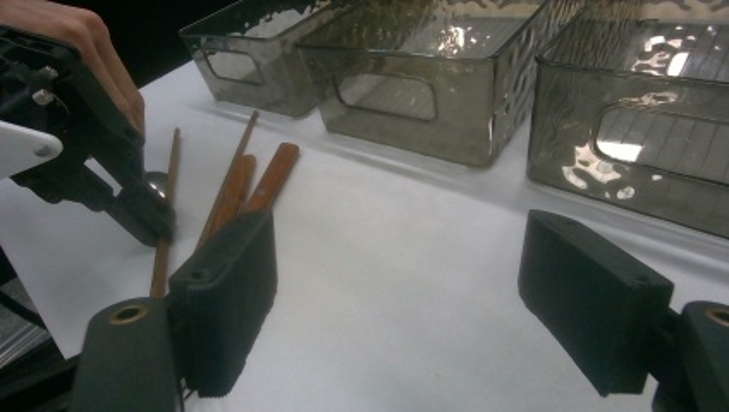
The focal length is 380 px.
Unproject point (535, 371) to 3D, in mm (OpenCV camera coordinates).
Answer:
(72, 70, 156)

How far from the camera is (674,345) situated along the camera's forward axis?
6.1cm

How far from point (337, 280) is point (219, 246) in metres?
0.138

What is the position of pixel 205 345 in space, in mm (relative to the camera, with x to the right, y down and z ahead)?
(-28, 25, 65)

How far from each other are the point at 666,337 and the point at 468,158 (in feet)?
0.631

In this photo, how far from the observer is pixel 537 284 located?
9.2cm

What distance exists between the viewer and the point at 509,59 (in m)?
0.211

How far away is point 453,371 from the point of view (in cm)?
16.2

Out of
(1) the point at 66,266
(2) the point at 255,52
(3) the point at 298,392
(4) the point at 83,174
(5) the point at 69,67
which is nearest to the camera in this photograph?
(3) the point at 298,392

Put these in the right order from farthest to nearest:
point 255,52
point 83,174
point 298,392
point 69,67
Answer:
point 255,52 → point 83,174 → point 69,67 → point 298,392

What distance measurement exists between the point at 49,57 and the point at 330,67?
0.158 metres

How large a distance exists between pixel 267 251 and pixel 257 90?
0.307 metres

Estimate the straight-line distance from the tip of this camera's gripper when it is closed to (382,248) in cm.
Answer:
10.9

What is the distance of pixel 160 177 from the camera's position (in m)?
0.318

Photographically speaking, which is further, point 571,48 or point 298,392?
point 571,48

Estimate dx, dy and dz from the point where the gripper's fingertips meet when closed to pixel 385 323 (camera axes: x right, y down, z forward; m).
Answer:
(0.002, 0.052, 0.073)

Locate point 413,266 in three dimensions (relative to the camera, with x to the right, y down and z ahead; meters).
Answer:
(0.027, 0.034, 0.206)

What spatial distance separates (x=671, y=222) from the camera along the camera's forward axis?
18.8cm

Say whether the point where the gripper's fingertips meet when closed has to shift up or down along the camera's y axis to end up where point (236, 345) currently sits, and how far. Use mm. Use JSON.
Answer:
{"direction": "down", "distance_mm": 20}

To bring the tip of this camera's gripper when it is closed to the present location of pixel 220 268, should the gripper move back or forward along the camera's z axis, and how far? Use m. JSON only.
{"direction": "back", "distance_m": 0.044}

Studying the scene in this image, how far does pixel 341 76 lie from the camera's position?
0.267 m

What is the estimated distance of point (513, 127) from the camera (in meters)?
0.259

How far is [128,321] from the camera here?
6.1 centimetres

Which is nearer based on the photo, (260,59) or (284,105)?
(260,59)

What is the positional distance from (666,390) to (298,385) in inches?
5.73

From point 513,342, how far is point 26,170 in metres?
0.271

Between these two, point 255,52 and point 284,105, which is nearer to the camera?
point 255,52
